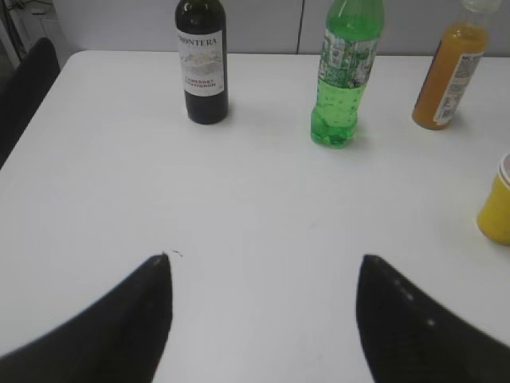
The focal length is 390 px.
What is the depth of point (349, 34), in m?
0.407
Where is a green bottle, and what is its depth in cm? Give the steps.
Location: (345, 76)
Opposite edges: (319, 67), (369, 75)
Size in pixels = sqrt((369 - 319)^2 + (75 - 67)^2) = 51 px
True size: about 5.8 cm
Depth = focal length * true size / size in pixels = 390 * 5.8 / 51 = 44.4 cm
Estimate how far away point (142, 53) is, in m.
0.672
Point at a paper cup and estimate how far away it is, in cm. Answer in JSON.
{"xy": [497, 211], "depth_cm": 40.0}
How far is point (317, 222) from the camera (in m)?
0.434
